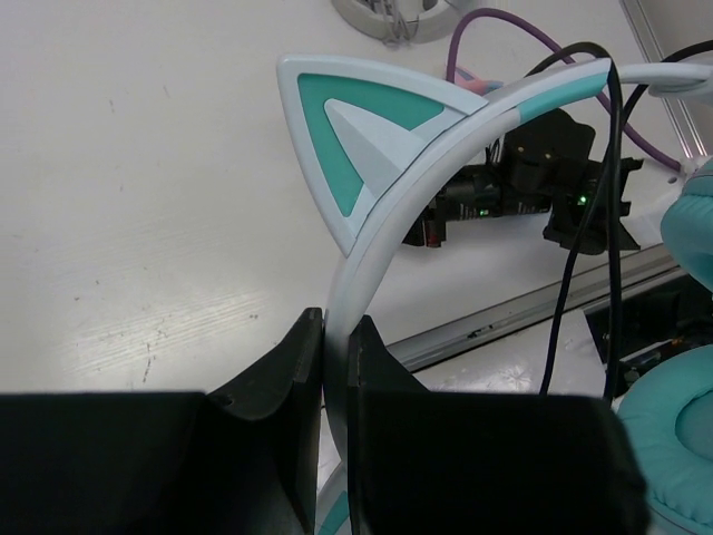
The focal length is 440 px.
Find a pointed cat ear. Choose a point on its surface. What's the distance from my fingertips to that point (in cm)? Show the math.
Where the fingertips would meet: at (338, 320), depth ≈ 14.9 cm
Pointed cat ear: at (362, 117), depth ≈ 10.8 cm
Ahead = object depth − fingertip depth = 10.8 − 14.9 = -4.1 cm
Right of the fingertips ≈ 0.8 cm
Down from the fingertips ≈ -5.4 cm
Total distance = √(ahead² + right² + down²) = √((-4.1)² + 0.8² + (-5.4)²) = 6.8 cm
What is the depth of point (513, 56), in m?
0.646
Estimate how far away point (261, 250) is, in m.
0.520
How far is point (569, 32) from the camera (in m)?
0.676
